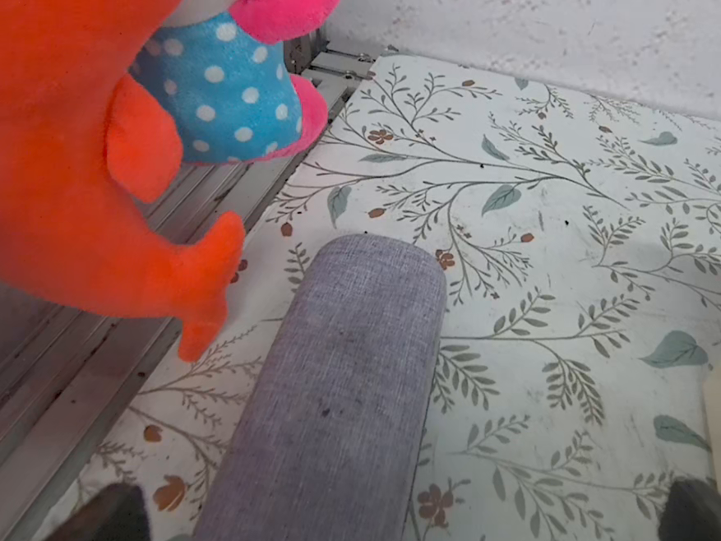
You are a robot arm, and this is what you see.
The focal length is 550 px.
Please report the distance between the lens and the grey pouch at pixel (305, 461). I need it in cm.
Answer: 18.6 centimeters
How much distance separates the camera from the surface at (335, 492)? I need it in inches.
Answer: 7.1 inches
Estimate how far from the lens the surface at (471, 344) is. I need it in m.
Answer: 0.253 meters
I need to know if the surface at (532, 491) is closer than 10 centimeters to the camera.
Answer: no
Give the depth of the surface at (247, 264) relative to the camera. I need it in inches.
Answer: 11.5 inches
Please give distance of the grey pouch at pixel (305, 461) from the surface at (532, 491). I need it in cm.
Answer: 8.6 centimeters
